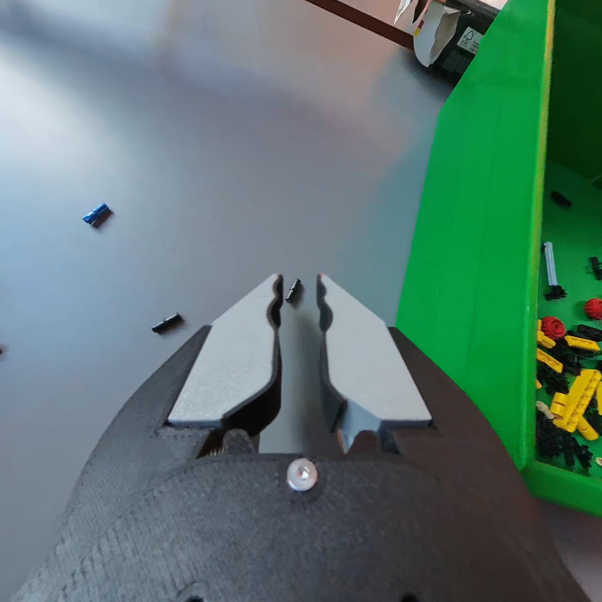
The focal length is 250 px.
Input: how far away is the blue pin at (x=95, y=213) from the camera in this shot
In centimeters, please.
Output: The range from the camera to the blue pin at (x=95, y=213) is 15.4 centimeters.
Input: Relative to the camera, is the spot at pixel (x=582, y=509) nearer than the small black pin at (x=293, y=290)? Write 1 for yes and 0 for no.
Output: 1
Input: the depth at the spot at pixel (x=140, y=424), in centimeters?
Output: From where the picture was taken, the spot at pixel (x=140, y=424) is about 6.2 centimeters away.
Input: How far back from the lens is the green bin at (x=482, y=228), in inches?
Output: From the lens, the green bin at (x=482, y=228) is about 4.5 inches away.
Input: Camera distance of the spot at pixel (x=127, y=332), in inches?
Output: The spot at pixel (x=127, y=332) is at a depth of 5.7 inches.
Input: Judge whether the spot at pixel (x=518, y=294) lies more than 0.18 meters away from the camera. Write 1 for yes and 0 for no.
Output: 0
